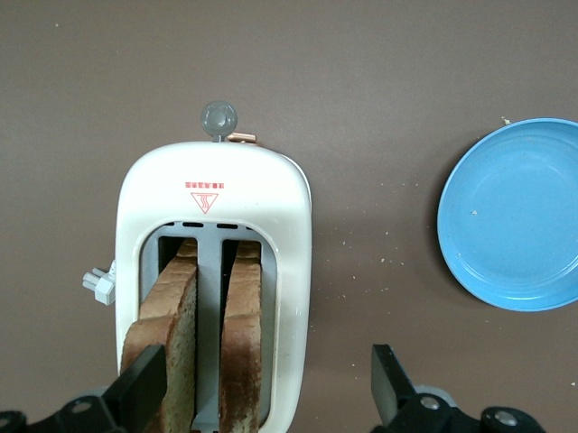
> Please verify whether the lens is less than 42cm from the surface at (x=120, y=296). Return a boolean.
True
